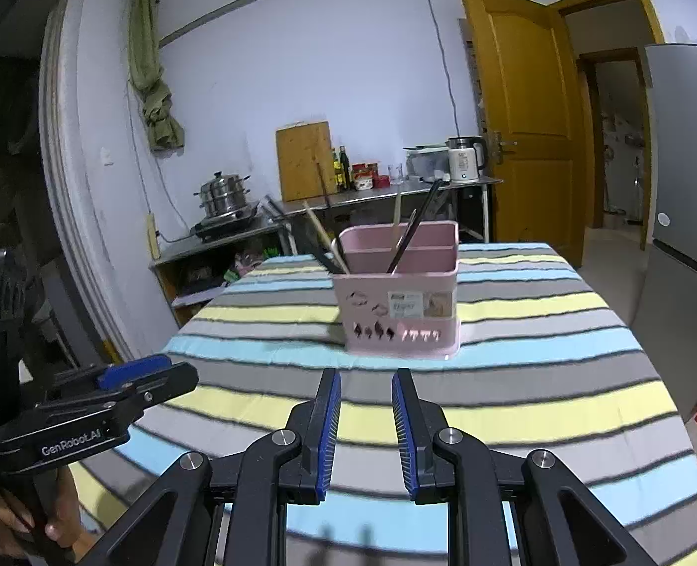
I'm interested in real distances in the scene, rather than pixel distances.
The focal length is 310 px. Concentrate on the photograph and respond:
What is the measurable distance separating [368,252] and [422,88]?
1720 mm

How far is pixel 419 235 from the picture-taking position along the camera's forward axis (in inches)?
15.06

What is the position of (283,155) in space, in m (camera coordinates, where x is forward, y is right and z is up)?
(1.635, -0.381, 0.737)

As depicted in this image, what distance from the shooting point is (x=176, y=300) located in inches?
56.86

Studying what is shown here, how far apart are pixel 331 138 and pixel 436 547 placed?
182.8cm

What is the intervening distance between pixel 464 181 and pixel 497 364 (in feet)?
4.20

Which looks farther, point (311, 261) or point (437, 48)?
point (437, 48)

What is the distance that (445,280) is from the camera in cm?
30.3

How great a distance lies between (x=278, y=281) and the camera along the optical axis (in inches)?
25.38

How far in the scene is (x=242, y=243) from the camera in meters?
1.47

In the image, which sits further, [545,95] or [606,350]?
[545,95]

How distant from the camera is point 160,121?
1.35m

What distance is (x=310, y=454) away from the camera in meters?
0.07

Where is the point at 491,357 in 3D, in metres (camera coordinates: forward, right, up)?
(0.318, 0.164, -0.085)

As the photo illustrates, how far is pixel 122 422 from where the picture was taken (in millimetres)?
99

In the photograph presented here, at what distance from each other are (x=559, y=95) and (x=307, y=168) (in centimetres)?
164.7

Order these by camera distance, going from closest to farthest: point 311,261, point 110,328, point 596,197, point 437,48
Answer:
point 311,261, point 110,328, point 437,48, point 596,197

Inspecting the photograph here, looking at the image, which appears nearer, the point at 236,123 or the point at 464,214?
the point at 236,123

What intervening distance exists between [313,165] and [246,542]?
1762 millimetres

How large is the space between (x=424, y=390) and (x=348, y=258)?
18.2 cm

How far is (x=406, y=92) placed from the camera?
1570 millimetres

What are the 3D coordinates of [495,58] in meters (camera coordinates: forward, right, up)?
(1.202, 0.779, 1.258)

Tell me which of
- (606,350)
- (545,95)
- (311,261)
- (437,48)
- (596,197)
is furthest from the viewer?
(596,197)
